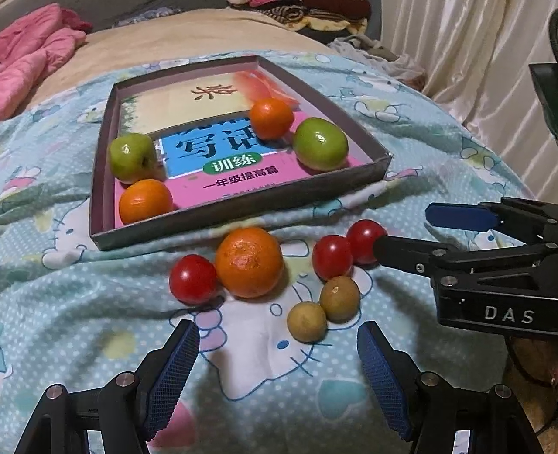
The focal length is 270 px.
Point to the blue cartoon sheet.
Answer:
(46,287)

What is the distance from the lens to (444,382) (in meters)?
0.06

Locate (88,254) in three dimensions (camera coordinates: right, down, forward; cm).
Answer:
(-11.7, 1.4, 13.5)

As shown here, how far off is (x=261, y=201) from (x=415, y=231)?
124 mm

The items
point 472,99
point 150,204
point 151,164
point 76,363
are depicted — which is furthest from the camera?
point 472,99

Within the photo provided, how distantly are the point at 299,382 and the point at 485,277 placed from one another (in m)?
0.10

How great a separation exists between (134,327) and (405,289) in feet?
0.58

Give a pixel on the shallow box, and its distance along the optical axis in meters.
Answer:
(237, 213), 0.166 meters

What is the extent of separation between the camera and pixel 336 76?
1.334 ft

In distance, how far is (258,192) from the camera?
0.520 feet

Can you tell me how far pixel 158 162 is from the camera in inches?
8.61

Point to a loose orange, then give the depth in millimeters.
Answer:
[249, 261], 143 millimeters

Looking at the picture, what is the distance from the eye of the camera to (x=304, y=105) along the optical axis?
0.947ft

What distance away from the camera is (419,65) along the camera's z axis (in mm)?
1199

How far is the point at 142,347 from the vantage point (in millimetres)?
126

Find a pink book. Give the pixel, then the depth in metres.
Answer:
[242,182], 0.205 metres

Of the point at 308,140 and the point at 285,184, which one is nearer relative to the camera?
the point at 285,184

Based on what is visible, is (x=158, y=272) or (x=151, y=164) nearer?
(x=158, y=272)

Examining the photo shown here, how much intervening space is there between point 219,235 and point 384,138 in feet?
0.75

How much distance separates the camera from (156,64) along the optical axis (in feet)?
1.23

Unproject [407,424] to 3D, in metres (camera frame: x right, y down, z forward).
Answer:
(0.036, 0.053, 0.053)
